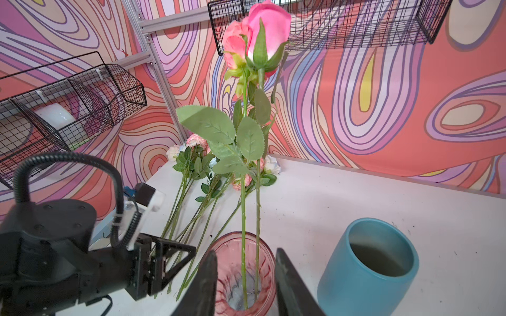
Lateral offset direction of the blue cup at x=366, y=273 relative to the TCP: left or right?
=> right
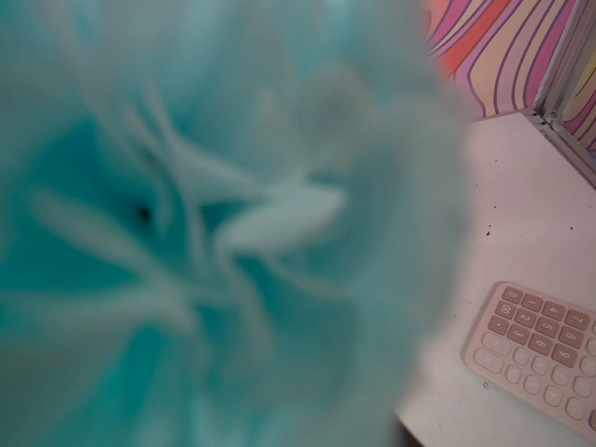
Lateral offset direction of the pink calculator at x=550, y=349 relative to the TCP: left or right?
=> right
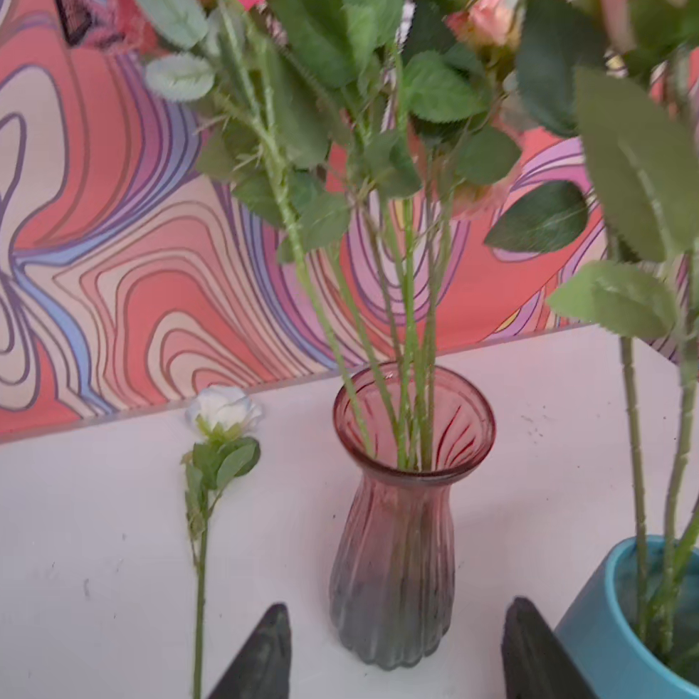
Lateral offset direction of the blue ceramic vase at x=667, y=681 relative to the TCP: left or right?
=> right
